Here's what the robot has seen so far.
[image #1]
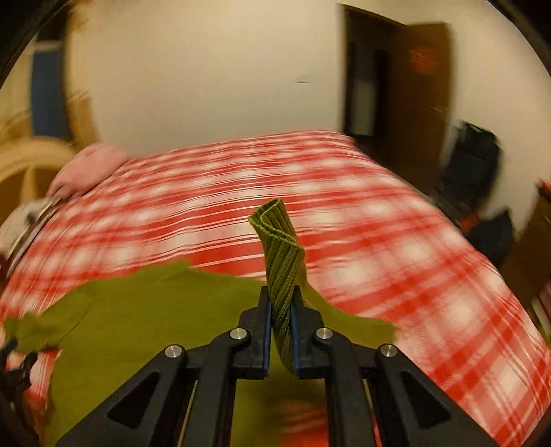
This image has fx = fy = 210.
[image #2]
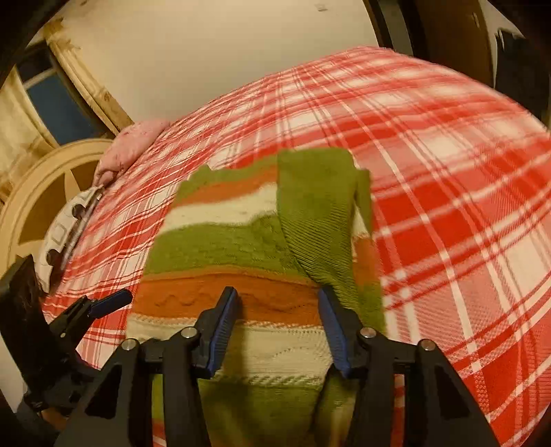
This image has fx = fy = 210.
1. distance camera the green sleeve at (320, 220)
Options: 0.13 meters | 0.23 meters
0.13 meters
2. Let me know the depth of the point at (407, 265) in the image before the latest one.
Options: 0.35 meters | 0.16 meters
0.35 meters
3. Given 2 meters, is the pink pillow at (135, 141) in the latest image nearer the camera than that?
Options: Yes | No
Yes
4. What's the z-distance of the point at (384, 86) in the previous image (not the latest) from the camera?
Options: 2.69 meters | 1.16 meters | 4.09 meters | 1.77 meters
2.69 meters
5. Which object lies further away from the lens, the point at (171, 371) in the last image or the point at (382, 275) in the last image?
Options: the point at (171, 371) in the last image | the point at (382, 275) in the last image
the point at (382, 275) in the last image
